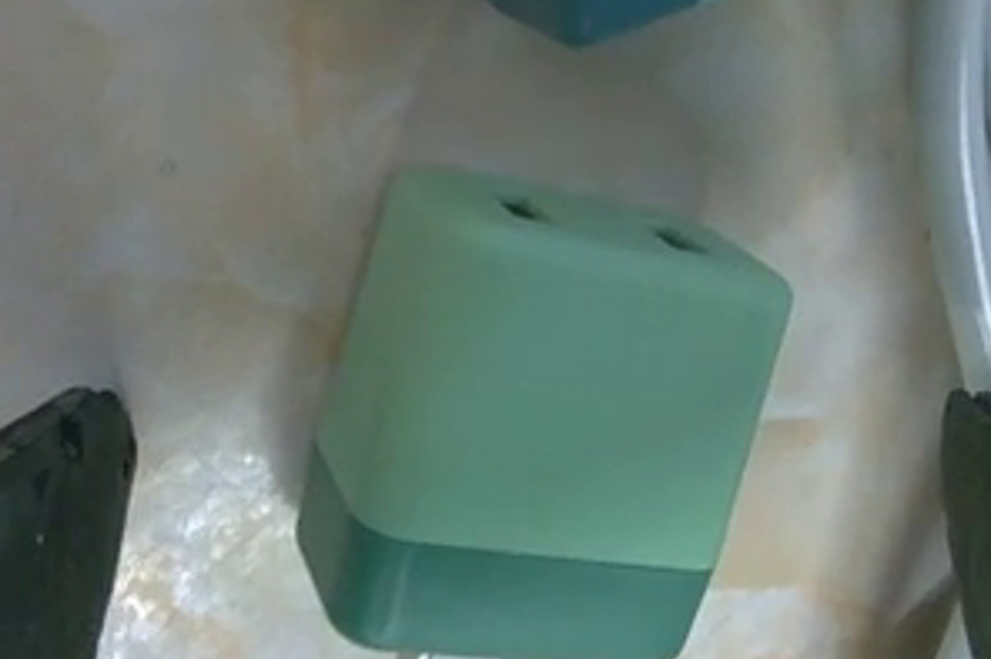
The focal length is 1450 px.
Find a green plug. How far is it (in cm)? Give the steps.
Position in the image: (547, 396)
Opposite edges: (321, 411), (725, 531)
Size in pixels = √((725 − 321)² + (531 − 411)²) = 421 px
Real size ≈ 4.4 cm
Distance = focal length × real size ÷ size in pixels = 1450 × 4.4 ÷ 421 = 15.2 cm
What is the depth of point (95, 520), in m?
0.14
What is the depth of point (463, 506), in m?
0.14
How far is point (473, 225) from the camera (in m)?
0.14
